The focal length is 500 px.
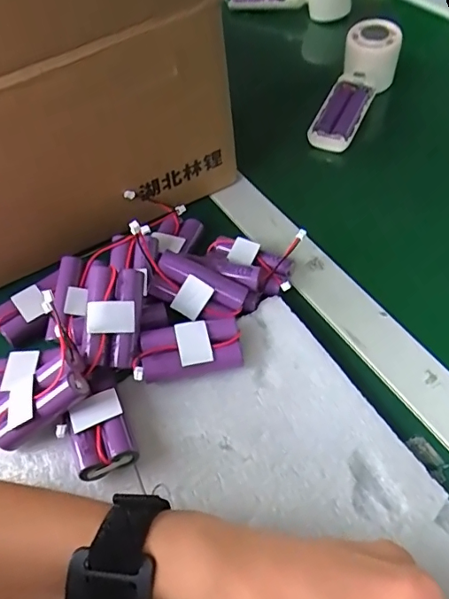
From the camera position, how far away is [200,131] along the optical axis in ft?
1.348

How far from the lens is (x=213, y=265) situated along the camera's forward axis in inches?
14.09

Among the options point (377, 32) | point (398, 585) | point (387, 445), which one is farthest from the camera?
point (377, 32)

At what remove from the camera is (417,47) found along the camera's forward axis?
96.2 centimetres

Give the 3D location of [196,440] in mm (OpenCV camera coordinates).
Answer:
(-18, 87, 305)

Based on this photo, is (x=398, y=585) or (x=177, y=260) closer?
(x=398, y=585)

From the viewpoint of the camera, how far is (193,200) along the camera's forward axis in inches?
17.67

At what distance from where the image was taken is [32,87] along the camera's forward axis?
287 mm

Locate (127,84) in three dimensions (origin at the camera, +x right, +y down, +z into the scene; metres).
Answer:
(-0.065, -0.144, 0.332)

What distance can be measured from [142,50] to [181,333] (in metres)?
0.184

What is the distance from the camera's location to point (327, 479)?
0.950 ft

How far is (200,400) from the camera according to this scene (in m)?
0.321

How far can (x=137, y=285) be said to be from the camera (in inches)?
12.85

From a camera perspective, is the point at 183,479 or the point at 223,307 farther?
the point at 223,307

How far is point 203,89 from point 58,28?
0.109 metres

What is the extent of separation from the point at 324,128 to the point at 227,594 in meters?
0.426

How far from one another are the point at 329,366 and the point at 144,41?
240mm

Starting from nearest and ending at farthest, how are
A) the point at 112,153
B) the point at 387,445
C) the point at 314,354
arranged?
the point at 387,445
the point at 314,354
the point at 112,153

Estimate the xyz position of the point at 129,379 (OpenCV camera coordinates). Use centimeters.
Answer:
(-6.4, 5.4, 33.3)

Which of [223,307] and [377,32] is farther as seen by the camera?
[377,32]

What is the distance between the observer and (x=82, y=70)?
11.84 inches

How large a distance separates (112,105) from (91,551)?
0.899 ft

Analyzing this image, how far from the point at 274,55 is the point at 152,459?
0.638 metres
